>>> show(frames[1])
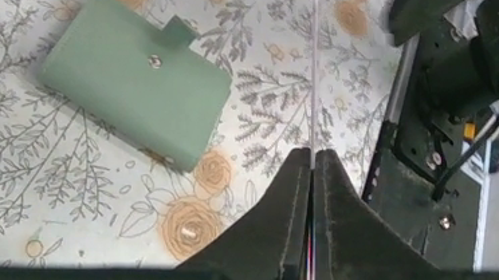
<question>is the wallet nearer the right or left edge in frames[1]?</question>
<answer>left</answer>
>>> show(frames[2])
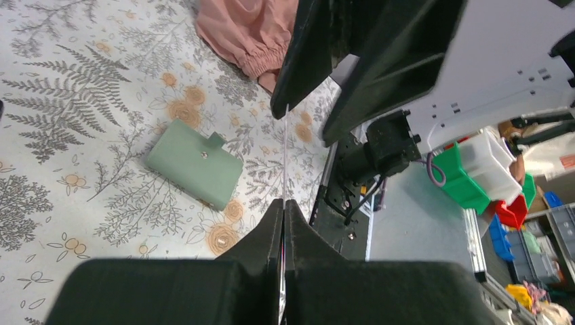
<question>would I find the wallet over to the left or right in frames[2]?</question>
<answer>left</answer>
